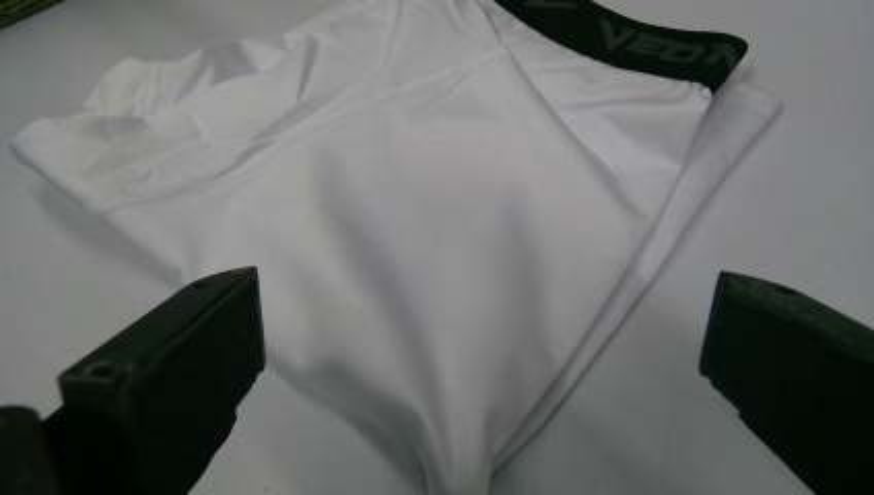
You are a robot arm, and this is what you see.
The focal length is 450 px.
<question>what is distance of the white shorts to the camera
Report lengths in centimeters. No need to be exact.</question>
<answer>roughly 16 centimetres</answer>
